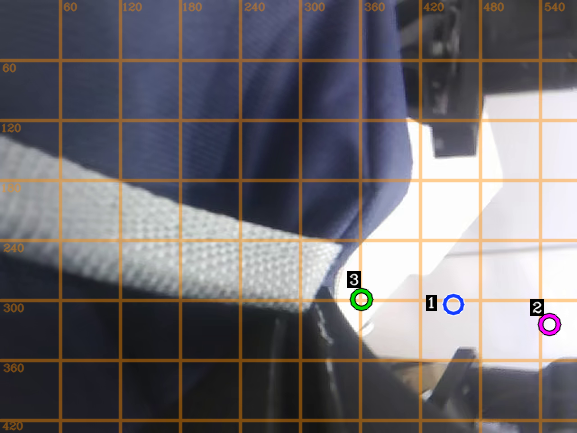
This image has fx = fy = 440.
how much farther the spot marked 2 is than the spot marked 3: 55.7 centimeters
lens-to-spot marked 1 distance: 114.1 centimeters
